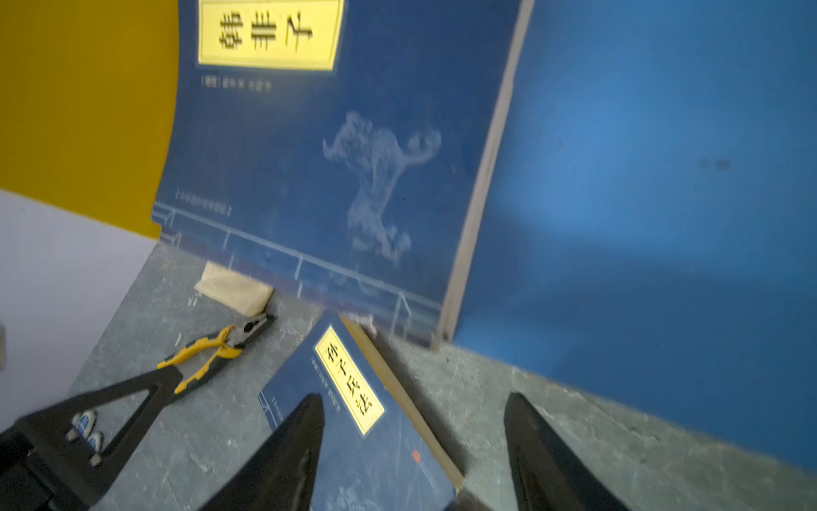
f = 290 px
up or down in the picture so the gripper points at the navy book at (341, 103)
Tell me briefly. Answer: Looks like up.
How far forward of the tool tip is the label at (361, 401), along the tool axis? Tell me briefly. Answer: About 0.110 metres along the axis.
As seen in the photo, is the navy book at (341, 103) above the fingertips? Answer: Yes.
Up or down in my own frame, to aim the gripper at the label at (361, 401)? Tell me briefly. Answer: The gripper should go down.
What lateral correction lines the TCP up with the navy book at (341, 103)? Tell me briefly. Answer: 0.028 metres to the left, approximately.
